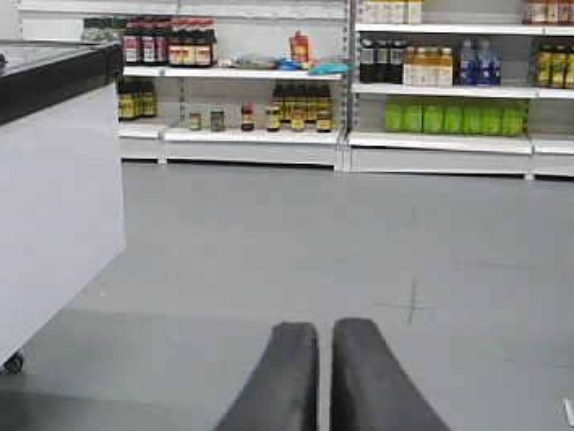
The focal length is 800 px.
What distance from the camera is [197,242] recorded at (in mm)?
2952

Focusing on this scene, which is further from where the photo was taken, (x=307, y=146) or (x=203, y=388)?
(x=307, y=146)

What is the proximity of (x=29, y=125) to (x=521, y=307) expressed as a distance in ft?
5.156

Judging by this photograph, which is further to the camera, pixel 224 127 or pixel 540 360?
pixel 224 127

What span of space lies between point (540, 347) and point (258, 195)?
5.343ft

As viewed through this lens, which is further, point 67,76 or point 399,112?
point 399,112

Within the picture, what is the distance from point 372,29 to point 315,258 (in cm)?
143.2

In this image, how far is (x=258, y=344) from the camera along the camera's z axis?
2.199m

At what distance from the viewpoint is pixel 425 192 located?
356.9 centimetres

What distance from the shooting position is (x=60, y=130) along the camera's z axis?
1.603 m

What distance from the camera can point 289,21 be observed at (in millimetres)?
4056

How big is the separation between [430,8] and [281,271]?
1875 mm

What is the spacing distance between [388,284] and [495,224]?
775 mm

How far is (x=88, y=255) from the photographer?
1.773 meters

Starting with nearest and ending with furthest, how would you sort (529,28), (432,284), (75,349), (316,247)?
1. (75,349)
2. (432,284)
3. (316,247)
4. (529,28)

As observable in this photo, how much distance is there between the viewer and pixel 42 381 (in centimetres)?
202.1

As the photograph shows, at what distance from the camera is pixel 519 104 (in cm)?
382.0

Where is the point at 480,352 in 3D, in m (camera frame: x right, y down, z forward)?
(0.518, 0.368, 2.159)

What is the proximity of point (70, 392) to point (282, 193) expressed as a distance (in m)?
1.727

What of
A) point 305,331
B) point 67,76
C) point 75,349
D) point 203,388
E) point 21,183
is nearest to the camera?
point 305,331

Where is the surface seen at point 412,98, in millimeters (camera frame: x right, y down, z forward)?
(613, -577, 3893)

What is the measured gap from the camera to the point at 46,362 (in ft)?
6.950

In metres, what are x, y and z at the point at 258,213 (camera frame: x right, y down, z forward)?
(-0.118, -0.010, 3.276)
